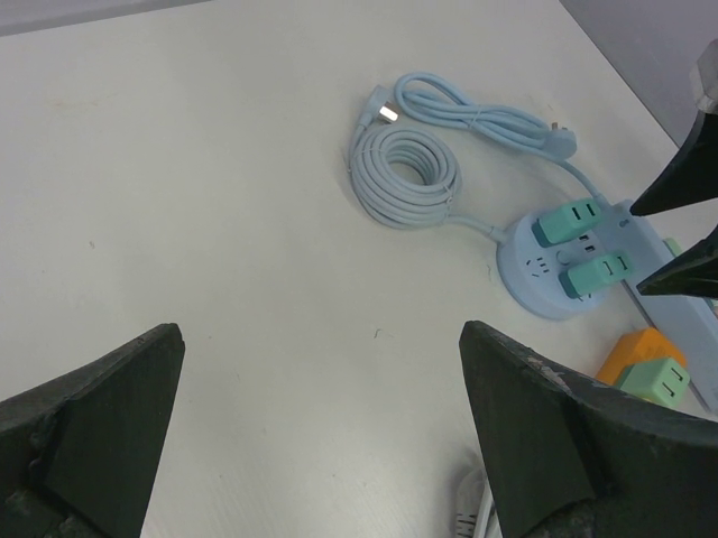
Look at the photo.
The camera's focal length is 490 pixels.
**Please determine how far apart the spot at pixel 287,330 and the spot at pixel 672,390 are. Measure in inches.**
Around 12.2 inches.

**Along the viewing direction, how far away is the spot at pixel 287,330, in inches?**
Around 15.5 inches.

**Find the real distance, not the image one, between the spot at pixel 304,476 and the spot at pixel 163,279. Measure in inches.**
Around 7.4 inches.

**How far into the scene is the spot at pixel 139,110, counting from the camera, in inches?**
Around 16.8 inches.

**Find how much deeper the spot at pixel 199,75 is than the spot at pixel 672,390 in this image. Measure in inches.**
Around 2.4 inches.

